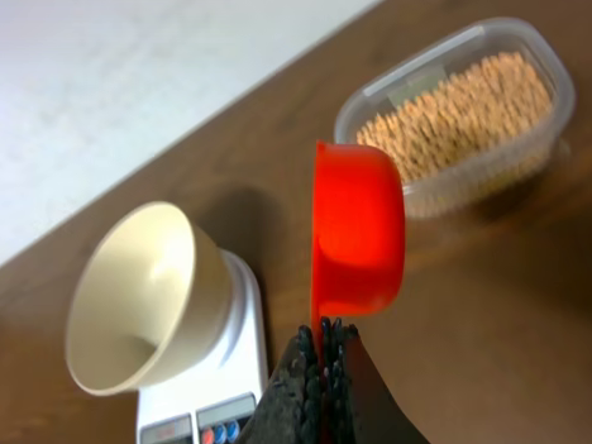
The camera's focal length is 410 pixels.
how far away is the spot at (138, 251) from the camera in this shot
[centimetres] Somewhere near 42.4 centimetres.
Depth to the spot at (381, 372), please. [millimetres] 305 millimetres or so.
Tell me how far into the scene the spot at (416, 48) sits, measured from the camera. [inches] The spot at (416, 48) sits about 16.7 inches away.
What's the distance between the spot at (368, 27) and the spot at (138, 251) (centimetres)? My estimate is 36.6 centimetres.
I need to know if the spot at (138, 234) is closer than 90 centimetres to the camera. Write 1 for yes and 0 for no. 1
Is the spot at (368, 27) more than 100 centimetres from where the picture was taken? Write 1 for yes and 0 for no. 0
